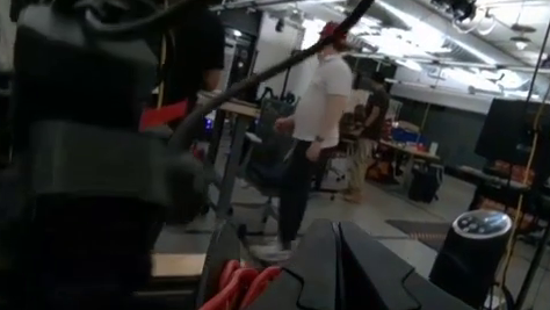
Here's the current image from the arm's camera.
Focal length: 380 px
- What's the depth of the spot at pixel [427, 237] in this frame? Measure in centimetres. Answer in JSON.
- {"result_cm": 382}
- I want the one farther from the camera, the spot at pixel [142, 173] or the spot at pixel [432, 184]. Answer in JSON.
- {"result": "spot at pixel [432, 184]"}
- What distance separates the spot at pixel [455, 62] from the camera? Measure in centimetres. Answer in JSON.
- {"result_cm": 503}
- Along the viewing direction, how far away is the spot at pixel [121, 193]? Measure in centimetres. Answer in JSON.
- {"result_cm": 15}
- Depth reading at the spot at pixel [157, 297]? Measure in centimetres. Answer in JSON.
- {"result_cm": 60}
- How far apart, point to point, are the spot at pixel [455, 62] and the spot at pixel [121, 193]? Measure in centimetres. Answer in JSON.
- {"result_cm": 564}
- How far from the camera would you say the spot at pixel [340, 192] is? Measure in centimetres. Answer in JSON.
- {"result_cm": 468}
